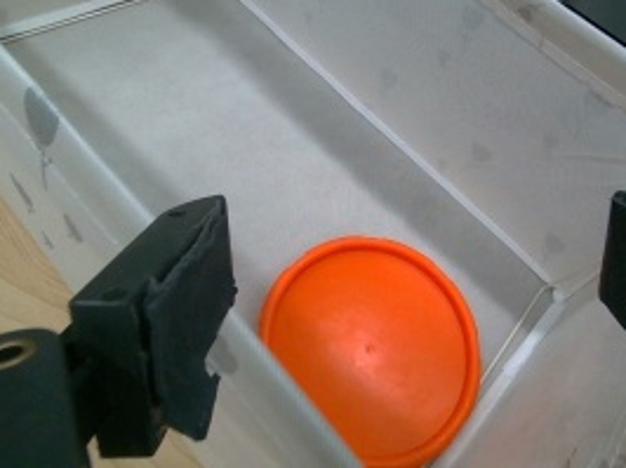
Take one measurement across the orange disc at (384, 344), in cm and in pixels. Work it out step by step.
Actual size ≈ 14.5 cm
Edge pixels: (308, 252), (456, 432)
Size in pixels = √((456 − 308)² + (432 − 252)²) = 233 px
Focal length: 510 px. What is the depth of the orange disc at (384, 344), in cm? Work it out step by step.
Distance from the camera = focal length × actual size ÷ size in pixels = 510 × 14.5 ÷ 233 = 31.7 cm
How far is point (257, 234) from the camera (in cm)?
37.1
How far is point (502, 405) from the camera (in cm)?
34.0
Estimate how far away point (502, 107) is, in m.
0.38
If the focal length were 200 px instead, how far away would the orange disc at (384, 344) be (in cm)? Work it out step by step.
Distance from the camera = focal length × actual size ÷ size in pixels = 200 × 14.5 ÷ 233 = 12.4 cm
